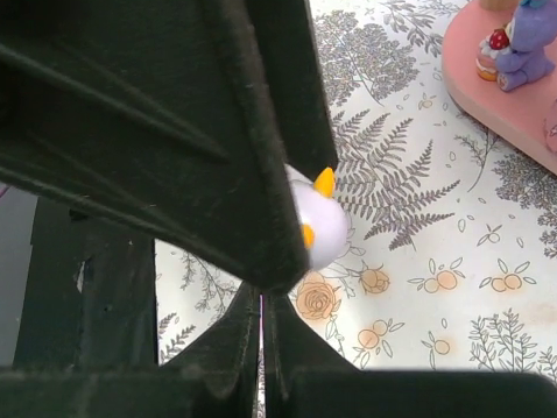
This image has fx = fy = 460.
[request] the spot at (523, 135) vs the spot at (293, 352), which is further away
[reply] spot at (523, 135)
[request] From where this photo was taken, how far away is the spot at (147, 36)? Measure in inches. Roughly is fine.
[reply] 3
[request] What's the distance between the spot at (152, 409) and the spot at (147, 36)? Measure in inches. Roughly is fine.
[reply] 3
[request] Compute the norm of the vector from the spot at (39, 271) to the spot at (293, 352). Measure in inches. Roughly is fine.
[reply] 15
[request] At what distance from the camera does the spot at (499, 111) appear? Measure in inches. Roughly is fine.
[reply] 12
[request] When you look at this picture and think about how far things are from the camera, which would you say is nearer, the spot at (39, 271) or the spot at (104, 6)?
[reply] spot at (104, 6)
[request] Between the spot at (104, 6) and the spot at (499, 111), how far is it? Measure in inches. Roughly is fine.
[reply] 12
